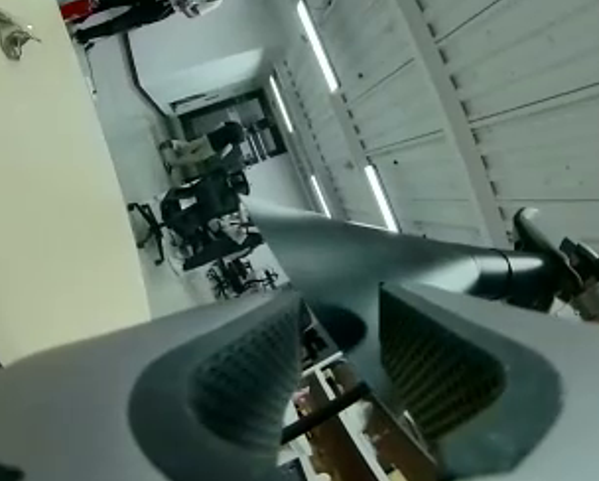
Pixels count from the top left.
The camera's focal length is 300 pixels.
The distance from the camera to the surface at <164, 300> comes out to 3.02m.
The distance from the camera to the surface at <213, 215> comes out to 2.91m.
The distance from the camera to the surface at <414, 101> comes out to 2.58m.
The distance from the camera to the surface at <347, 137> comes out to 4.05m.
The distance from the camera to the surface at <440, 144> comes out to 2.57m.
The distance from the camera to the surface at <471, 182> comes out to 2.20m.
